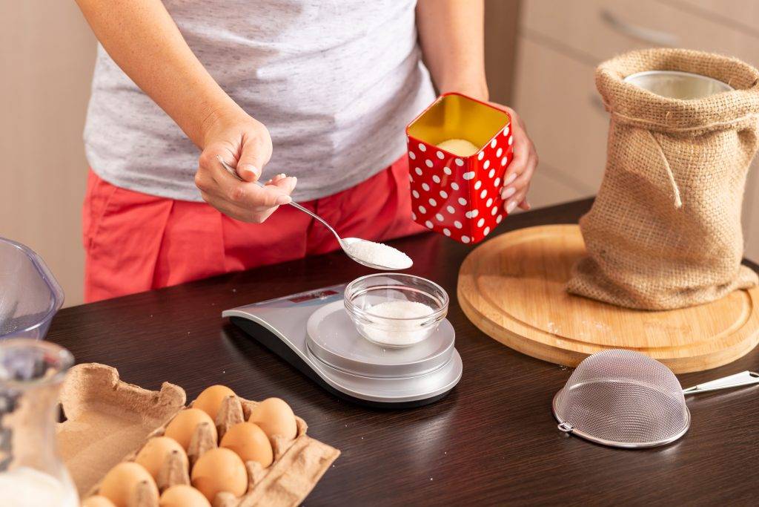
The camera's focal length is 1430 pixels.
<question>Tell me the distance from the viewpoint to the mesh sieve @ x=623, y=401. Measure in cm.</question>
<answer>Depth: 116.2cm.</answer>
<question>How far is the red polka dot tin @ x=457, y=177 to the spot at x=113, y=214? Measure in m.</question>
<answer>They're about 0.397m apart.</answer>
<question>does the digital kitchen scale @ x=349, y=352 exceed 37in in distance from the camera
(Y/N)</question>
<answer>Y</answer>
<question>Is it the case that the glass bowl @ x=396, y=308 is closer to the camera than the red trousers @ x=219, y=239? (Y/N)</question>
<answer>Y</answer>
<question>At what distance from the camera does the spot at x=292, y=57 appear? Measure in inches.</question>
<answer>54.4in or so.</answer>
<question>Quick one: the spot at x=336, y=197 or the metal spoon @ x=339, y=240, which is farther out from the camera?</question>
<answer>The spot at x=336, y=197 is more distant.</answer>
